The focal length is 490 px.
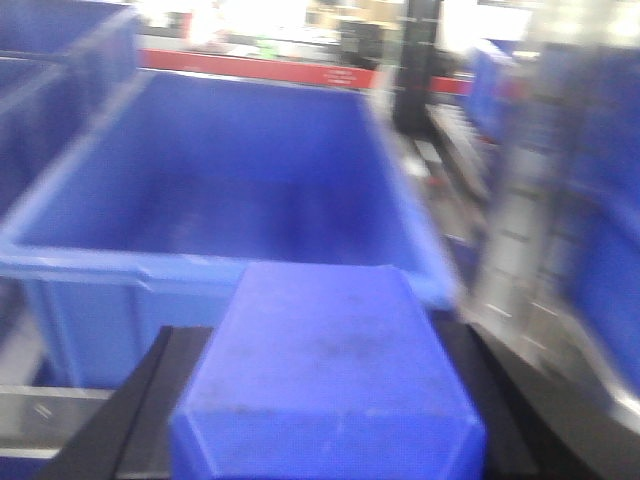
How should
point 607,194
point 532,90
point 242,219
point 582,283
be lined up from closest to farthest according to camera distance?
point 532,90 < point 607,194 < point 582,283 < point 242,219

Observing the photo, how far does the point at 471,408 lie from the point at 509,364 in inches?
1.15

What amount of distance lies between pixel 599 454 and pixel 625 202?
56.9 cm

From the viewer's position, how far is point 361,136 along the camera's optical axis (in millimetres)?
733

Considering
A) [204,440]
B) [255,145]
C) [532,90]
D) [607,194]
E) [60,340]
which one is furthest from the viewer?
[255,145]

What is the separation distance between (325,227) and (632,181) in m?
0.395

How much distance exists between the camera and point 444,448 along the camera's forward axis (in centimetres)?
6.3

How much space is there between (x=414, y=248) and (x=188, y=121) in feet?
1.598

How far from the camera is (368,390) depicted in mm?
71

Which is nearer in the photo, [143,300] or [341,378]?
[341,378]

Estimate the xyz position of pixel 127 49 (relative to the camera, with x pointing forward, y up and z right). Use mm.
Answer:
(975, 341, -375)

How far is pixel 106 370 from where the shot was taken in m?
0.444

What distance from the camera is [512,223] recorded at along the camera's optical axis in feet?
1.806

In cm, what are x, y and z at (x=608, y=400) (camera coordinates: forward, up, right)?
(51.8, -18.4, 30.0)

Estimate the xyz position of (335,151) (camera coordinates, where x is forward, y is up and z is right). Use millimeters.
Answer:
(827, 121, 27)

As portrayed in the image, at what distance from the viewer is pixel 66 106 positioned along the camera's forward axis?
0.735m

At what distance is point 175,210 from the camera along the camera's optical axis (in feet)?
2.441

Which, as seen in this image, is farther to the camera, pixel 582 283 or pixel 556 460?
pixel 582 283

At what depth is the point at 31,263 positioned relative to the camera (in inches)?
14.94

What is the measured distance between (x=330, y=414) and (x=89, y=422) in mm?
41

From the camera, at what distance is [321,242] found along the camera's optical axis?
71.8 cm

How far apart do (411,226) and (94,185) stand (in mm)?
340
